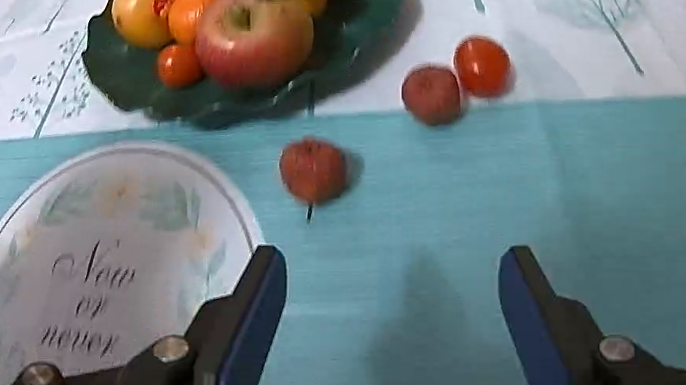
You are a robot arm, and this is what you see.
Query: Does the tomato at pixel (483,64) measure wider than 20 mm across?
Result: Yes
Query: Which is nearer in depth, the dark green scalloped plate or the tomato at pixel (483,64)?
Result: tomato
